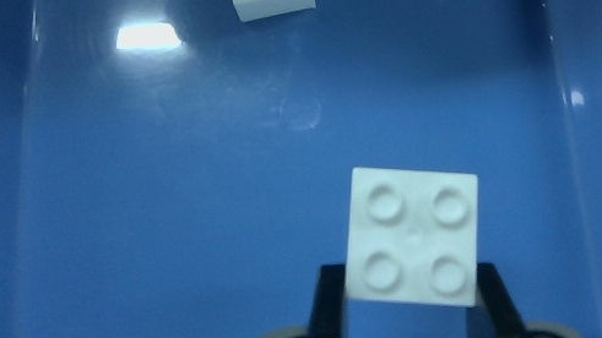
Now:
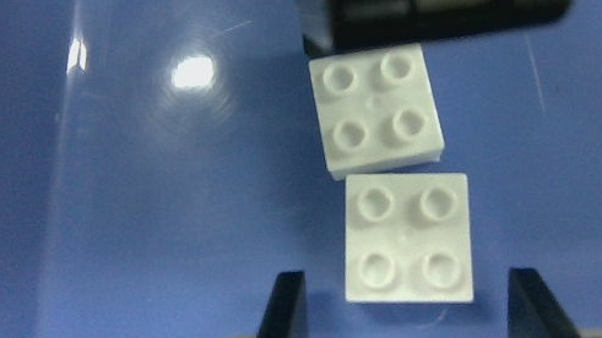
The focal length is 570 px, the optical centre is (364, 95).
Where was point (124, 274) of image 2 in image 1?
[92, 92]
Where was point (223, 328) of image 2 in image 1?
[167, 123]
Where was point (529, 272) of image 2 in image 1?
on the gripper
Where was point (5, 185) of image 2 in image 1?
out of view
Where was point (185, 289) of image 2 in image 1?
[138, 100]
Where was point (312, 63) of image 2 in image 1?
out of view
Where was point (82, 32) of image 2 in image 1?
out of view
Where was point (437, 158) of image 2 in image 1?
[312, 1]
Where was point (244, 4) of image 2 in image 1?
out of view
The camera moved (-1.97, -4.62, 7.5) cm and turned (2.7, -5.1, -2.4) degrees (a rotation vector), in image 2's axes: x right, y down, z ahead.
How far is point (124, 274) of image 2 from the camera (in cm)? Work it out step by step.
Same point in image 1: (92, 92)
Lens distortion: small
With the camera's turn undone = (92, 92) rotated by (-2.7, 5.1, 2.4) degrees = (152, 109)
Shift in y = 109 − 274 = -165 px
Pixels from centre = 109 − 95 = 14 px
Depth = (focal length × move down − pixels from centre × move ahead) / shift = (570 × (-4.62) − 14 × 7.5) / (-165) = (-2633.4 − 105) / (-165) = -2738.4 / (-165) = 16.6 cm
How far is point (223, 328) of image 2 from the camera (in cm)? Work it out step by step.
Same point in image 1: (167, 123)
Lens distortion: small
With the camera's turn undone = (167, 123) rotated by (-2.7, 5.1, 2.4) degrees = (220, 142)
Shift in y = 142 − 328 = -186 px
Pixels from centre = 142 − 95 = 47 px
Depth = (focal length × move down − pixels from centre × move ahead) / shift = (570 × (-4.62) − 47 × 7.5) / (-186) = (-2633.4 − 352.5) / (-186) = -2985.9 / (-186) = 16.1 cm
